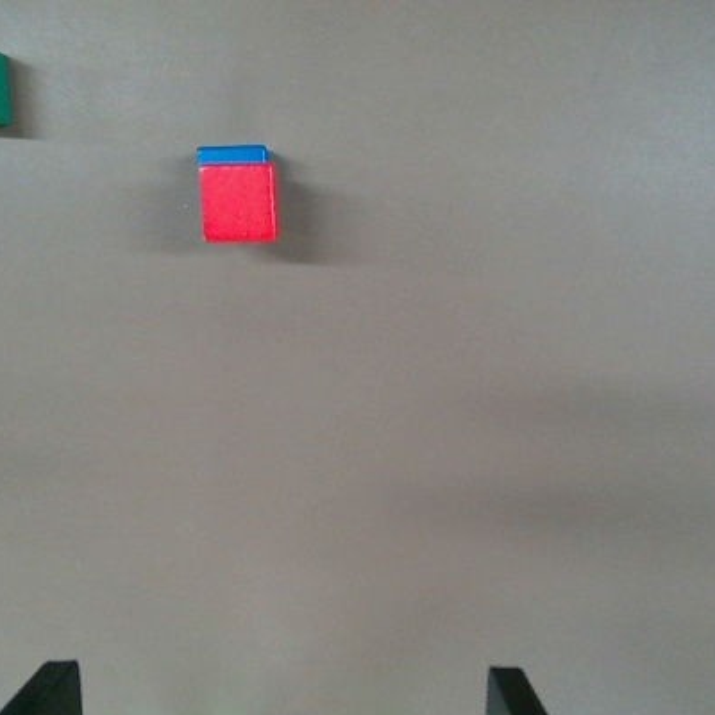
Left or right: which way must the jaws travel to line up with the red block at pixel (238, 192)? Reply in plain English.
The answer is left.

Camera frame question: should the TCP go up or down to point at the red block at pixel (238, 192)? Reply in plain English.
Camera frame says up.

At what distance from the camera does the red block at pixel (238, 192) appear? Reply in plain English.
Roughly 46.9 centimeters from the viewpoint.

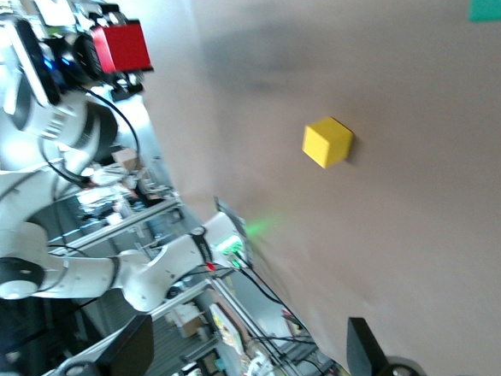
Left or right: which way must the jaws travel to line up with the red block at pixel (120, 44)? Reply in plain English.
The answer is left.

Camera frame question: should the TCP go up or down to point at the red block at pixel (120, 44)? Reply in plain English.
Camera frame says up.

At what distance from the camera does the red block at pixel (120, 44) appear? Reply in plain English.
Roughly 39.9 centimeters from the viewpoint.

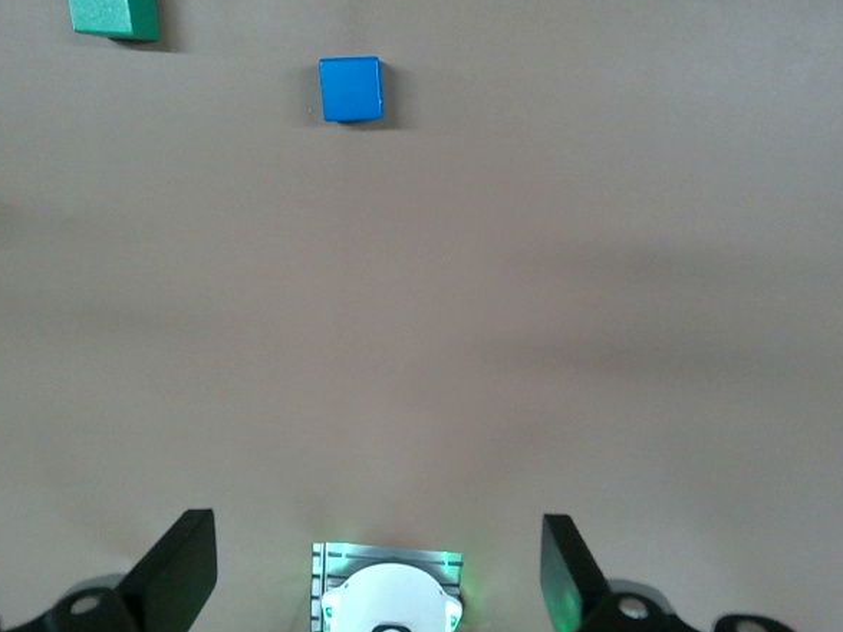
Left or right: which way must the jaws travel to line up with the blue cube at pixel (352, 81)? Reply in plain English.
The answer is left.

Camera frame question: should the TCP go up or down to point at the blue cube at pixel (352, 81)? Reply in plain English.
Camera frame says up.

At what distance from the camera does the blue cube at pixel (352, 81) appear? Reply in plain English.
Roughly 46.8 centimeters from the viewpoint.

